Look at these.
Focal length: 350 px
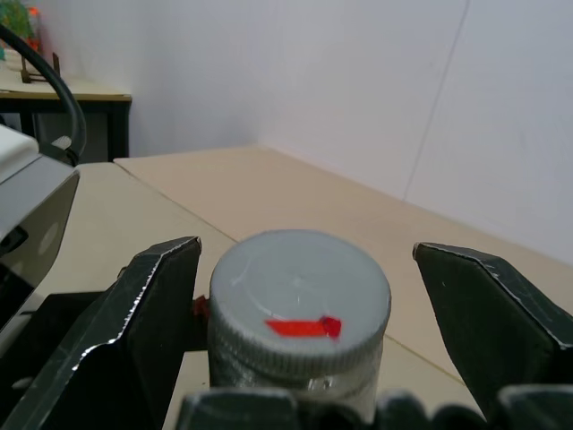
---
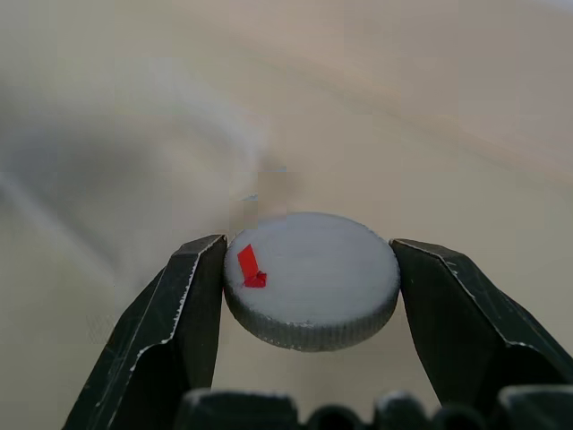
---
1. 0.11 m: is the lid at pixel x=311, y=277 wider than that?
nope
